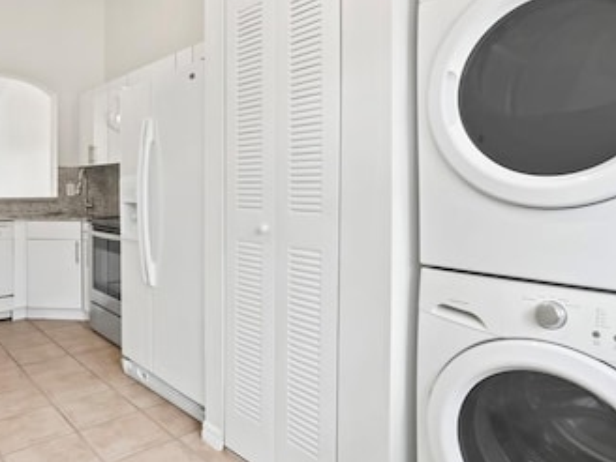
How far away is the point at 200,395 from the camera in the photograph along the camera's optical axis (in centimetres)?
236

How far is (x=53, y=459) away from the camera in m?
1.99

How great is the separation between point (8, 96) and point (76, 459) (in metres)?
3.31

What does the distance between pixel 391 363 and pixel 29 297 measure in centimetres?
345

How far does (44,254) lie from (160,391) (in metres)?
1.96

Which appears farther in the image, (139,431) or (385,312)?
(139,431)

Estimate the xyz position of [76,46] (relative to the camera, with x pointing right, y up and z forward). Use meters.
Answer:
(-2.16, 1.72, 4.15)

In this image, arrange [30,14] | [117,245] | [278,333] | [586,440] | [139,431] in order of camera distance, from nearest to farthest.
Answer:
[586,440] < [278,333] < [139,431] < [117,245] < [30,14]

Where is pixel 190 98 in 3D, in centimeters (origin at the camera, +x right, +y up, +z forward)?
(-56, 63, 222)

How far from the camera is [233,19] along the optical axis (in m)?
1.95

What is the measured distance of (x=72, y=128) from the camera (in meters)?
4.21

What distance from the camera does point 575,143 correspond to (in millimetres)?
1230

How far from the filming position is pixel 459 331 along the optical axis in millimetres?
1409

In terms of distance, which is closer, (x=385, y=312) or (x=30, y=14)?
(x=385, y=312)

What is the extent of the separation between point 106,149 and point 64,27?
1332mm

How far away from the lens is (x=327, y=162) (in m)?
1.68

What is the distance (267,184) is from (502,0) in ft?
3.17

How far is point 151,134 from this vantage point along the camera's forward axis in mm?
2437

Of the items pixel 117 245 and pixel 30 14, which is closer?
pixel 117 245

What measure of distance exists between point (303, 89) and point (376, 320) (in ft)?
2.67

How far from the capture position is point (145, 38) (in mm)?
3955

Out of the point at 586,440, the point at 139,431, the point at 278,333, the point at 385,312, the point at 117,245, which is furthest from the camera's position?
the point at 117,245

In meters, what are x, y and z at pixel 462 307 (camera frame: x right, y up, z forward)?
(0.39, -0.19, 1.40)
